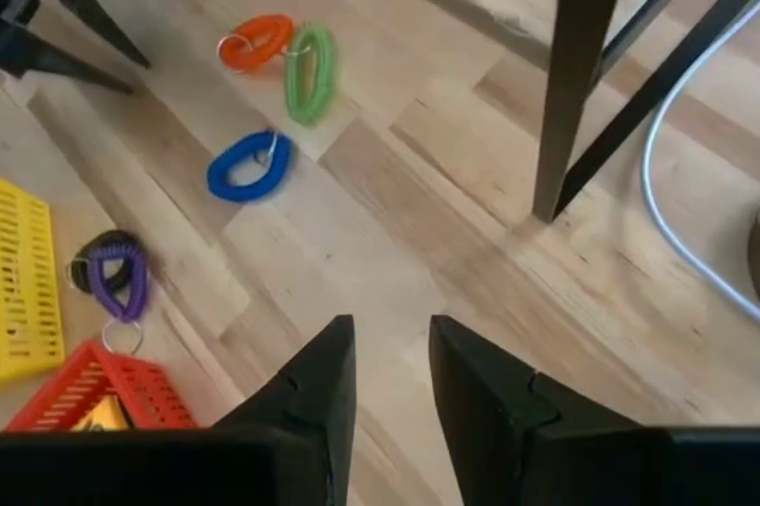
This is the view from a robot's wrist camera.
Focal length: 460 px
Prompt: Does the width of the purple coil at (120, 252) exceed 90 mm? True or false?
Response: False

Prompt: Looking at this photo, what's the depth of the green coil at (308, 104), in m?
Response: Approximately 0.291 m

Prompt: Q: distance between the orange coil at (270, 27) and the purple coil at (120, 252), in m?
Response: Approximately 0.181 m

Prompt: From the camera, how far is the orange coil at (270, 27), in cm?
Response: Approximately 30.2 cm

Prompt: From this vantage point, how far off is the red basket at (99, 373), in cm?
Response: Approximately 26.7 cm

